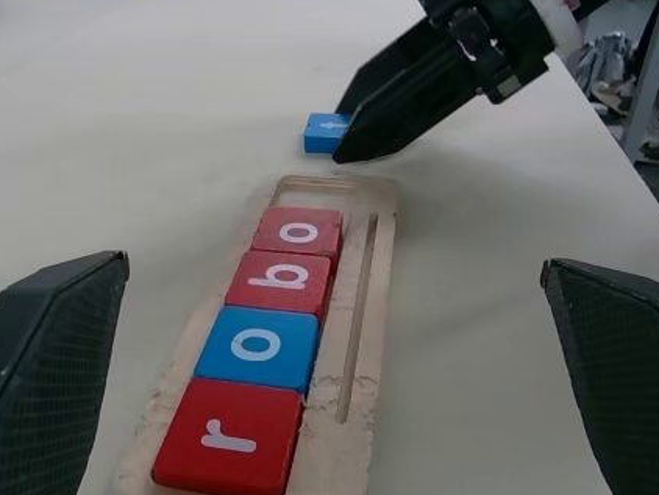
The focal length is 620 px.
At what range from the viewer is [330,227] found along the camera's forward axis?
0.230 meters

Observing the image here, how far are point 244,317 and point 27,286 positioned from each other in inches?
4.37

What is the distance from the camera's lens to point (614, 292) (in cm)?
8.4

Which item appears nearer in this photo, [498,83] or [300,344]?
[300,344]

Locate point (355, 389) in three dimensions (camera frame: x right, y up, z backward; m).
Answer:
(0.007, -0.039, -0.167)

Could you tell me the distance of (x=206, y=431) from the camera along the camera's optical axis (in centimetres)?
14.8

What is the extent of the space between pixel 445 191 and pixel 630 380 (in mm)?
188

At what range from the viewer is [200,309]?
0.640ft

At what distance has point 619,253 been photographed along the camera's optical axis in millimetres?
241

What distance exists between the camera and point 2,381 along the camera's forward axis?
60 millimetres

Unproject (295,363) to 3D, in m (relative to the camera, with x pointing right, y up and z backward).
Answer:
(-0.009, -0.032, -0.169)

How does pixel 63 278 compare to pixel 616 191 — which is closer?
pixel 63 278

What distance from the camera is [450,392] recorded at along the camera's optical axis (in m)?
0.177

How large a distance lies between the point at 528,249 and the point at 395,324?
0.071 meters

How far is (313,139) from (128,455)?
182mm

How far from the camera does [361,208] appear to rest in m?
0.248

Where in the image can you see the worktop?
(75,141)

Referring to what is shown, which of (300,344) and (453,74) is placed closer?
(300,344)
